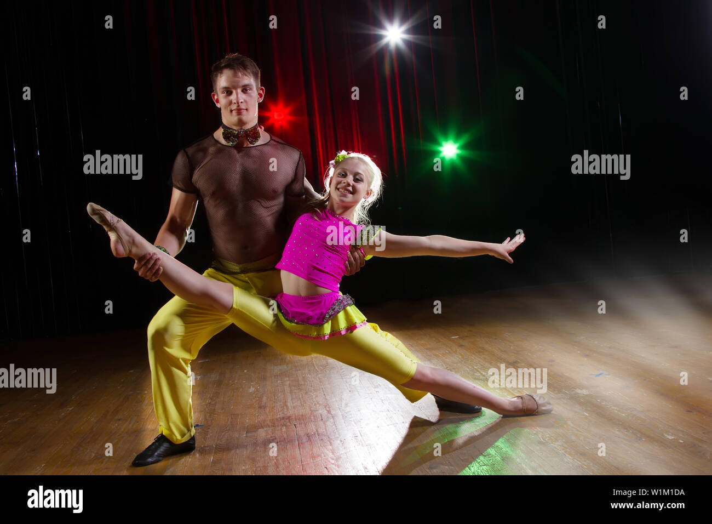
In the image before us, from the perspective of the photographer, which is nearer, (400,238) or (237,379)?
(400,238)

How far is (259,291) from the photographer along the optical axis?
6.58 ft

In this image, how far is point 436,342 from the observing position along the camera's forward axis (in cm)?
357

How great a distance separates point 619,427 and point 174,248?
191 centimetres

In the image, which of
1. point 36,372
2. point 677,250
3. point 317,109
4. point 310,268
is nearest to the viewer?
point 310,268

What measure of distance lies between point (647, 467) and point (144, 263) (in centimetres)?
179

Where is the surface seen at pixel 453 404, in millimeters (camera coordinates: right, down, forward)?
(443, 648, 2236)

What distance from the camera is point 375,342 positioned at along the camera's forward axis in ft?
6.04

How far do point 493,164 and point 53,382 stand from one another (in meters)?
4.64

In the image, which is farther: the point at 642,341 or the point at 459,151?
the point at 459,151

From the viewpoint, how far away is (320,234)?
1.89 metres

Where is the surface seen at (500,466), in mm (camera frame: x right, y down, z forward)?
(498, 705, 1694)

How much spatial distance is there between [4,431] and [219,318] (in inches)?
54.9

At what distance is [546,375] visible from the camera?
2635mm

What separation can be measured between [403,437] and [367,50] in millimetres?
4281

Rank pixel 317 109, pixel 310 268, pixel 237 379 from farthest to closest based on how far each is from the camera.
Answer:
1. pixel 317 109
2. pixel 237 379
3. pixel 310 268

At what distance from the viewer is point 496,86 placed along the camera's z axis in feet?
18.0

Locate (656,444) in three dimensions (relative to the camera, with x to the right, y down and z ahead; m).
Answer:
(1.09, 0.66, 1.77)

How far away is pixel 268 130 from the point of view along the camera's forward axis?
484cm

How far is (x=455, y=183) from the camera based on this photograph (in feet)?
18.1

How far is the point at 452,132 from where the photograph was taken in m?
5.39

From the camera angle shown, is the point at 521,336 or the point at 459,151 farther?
the point at 459,151

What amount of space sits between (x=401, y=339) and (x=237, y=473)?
85.8 inches
